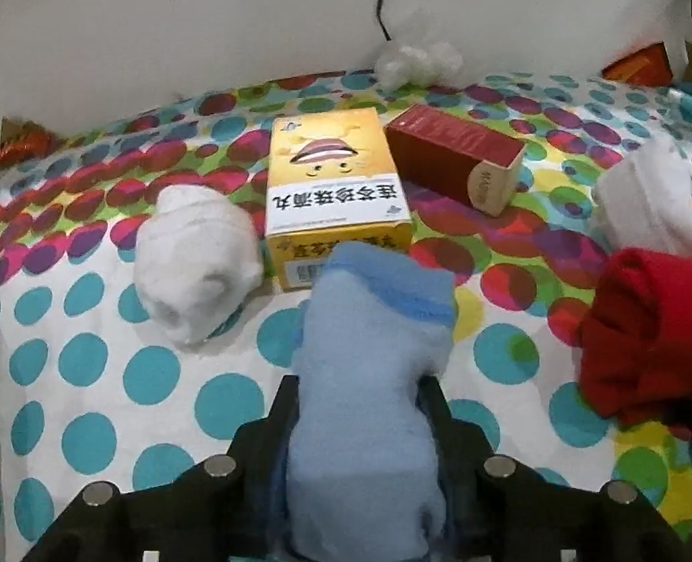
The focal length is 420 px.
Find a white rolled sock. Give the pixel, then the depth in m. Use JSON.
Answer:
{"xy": [194, 270], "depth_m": 0.127}

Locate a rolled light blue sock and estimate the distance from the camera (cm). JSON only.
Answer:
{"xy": [366, 418], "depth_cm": 9.2}

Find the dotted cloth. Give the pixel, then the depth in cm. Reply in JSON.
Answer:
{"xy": [110, 405], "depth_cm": 13.0}

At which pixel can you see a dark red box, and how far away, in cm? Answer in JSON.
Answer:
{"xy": [457, 159], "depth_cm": 17.1}

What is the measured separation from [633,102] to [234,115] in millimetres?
323

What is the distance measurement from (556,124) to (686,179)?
0.127m

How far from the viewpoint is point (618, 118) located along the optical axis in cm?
24.5

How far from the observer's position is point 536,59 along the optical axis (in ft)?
0.928

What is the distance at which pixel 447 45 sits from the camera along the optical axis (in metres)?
0.249

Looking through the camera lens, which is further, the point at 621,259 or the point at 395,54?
the point at 395,54

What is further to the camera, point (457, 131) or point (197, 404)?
point (457, 131)

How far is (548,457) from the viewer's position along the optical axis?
111mm

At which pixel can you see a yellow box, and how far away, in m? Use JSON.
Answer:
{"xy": [335, 189], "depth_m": 0.151}

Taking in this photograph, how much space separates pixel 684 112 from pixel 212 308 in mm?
348

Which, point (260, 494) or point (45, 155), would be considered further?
point (45, 155)

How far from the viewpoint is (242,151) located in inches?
8.87

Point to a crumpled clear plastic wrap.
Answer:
(420,61)

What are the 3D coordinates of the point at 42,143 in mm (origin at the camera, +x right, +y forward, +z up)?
(-256, 264, 114)

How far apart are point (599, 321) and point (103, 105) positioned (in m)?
0.351

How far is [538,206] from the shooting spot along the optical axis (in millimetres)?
184

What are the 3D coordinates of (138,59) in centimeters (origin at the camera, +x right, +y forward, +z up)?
(-15.7, 24.9, 16.4)

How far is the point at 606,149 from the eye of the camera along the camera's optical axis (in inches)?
8.54

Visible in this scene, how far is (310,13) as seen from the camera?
247 millimetres
